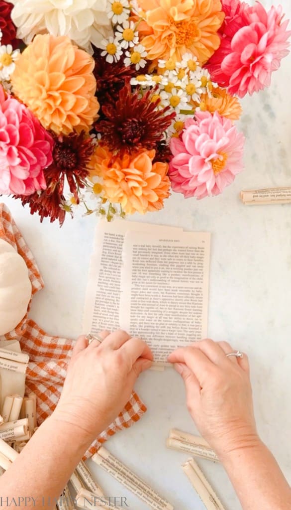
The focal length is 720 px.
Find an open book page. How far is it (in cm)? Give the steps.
Position in the image: (165, 289)
Opposite edges: (162, 362), (165, 235)
Span in the image = sqrt((165 - 162)^2 + (362 - 235)^2) = 127 px
True span ≈ 17.1 cm
Distance from the camera = focal length * true span / span in the image = 720 * 17.1 / 127 = 96.9 cm
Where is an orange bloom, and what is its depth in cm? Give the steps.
Position in the image: (57, 84)
Opposite edges: (34, 39), (81, 130)
Span in the image = sqrt((81 - 34)^2 + (130 - 39)^2) = 102 px
True span ≈ 9.7 cm
Distance from the camera = focal length * true span / span in the image = 720 * 9.7 / 102 = 68.5 cm
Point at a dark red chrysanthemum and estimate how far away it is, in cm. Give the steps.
Position in the image: (61, 172)
Opposite edges: (41, 220), (84, 133)
Span in the image = sqrt((84 - 41)^2 + (220 - 133)^2) = 97 px
True span ≈ 9.8 cm
Distance from the camera = focal length * true span / span in the image = 720 * 9.8 / 97 = 72.7 cm
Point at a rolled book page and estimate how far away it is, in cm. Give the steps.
Position in the image: (192, 449)
Opposite edges: (166, 441), (219, 459)
Span in the image = sqrt((219 - 166)^2 + (459 - 441)^2) = 56 px
True span ≈ 7.0 cm
Distance from the camera = focal length * true span / span in the image = 720 * 7.0 / 56 = 90.0 cm
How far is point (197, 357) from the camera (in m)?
0.88
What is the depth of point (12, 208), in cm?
98.4
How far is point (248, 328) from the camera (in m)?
0.94
